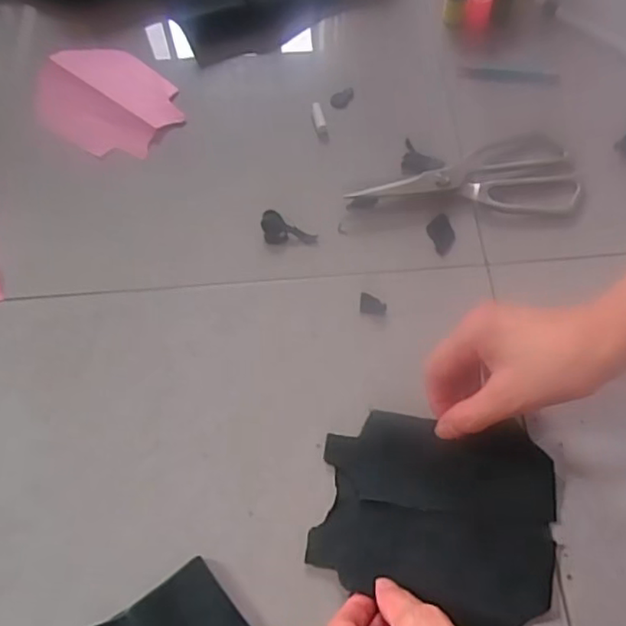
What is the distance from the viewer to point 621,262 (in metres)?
0.469

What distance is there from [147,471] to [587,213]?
0.394 metres

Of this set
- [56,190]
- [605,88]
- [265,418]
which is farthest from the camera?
[605,88]

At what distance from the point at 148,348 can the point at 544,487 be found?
29.1 centimetres

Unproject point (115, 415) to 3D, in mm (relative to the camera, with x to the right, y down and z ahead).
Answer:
(-139, 72, 427)

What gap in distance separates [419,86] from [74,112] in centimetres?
31.5

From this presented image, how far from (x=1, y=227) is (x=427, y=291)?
0.346m

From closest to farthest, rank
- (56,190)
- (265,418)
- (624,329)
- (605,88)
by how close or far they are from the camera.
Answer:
(624,329) → (265,418) → (56,190) → (605,88)

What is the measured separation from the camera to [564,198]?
50.1 centimetres

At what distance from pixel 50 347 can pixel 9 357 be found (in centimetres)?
2.9

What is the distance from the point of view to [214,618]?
361 mm

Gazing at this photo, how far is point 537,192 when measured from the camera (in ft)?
1.653

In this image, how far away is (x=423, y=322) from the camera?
0.449m

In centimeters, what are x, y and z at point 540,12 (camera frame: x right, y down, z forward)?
(22.4, -29.5, 59.7)

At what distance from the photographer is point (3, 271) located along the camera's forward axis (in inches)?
18.79

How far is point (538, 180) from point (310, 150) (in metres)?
0.194

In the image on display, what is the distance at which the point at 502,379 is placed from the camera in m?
0.350

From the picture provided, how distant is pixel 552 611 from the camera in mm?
372

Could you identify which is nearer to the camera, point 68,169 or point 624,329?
point 624,329

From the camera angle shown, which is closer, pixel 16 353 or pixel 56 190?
pixel 16 353

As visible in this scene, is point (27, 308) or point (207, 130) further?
point (207, 130)

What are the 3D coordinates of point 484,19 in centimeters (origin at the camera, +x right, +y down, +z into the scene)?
(16.4, -28.2, 58.4)

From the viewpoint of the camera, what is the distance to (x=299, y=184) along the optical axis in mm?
507
